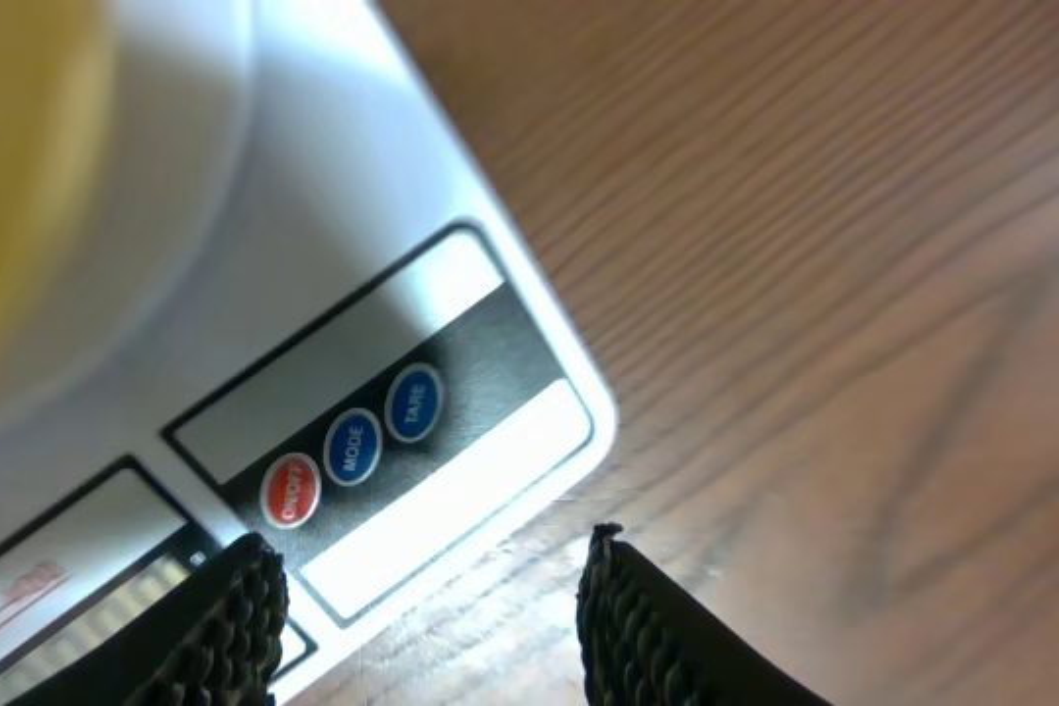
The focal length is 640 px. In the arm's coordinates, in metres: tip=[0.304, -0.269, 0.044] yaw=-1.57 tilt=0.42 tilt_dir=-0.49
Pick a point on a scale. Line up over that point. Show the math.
Scale: at (348, 403)
Going straight down, the gripper lands at: (400, 509)
Gap right in the picture ≈ -0.010 m
Gap up in the picture ≈ 0.022 m
Picture right, in the arm's axes = (cos(yaw), sin(yaw)) = (cos(-1.57), sin(-1.57)) = (0.001, -1.000)
Picture up, in the arm's axes = (-sin(yaw), cos(yaw)) = (1.000, 0.001)
Move = gap right × picture right + gap up × picture up = -0.010 × (0.001, -1.000) + 0.022 × (1.000, 0.001) = (0.022, 0.010) m
New position = tip + move = (0.304, -0.269) + (0.022, 0.010) = (0.326, -0.259) m
Distance to move = √(0.022² + 0.010²) = 0.024 m
Already lined up (within 0.02 m)? 0.024 ≥ 0.02, so no
